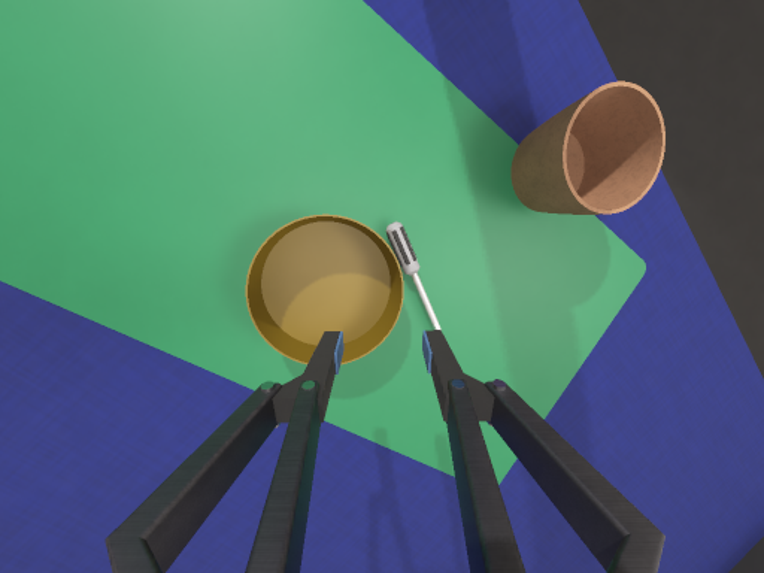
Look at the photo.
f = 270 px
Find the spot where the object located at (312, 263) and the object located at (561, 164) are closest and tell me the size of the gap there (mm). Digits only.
120
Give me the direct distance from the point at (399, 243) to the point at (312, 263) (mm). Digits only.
69
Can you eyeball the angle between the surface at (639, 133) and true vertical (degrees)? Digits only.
3
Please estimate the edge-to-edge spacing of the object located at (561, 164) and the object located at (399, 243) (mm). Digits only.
102
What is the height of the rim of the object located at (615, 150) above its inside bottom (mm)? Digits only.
54
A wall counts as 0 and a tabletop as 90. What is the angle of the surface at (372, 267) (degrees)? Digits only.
90
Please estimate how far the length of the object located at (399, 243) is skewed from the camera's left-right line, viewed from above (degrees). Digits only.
65
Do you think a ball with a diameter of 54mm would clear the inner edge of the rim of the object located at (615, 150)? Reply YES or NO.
YES
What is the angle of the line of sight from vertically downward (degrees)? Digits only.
15
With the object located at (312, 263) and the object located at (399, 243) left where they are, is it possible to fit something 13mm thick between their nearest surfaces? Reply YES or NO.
NO
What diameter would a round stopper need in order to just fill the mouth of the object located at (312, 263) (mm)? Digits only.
105
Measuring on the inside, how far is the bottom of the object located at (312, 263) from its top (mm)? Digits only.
30
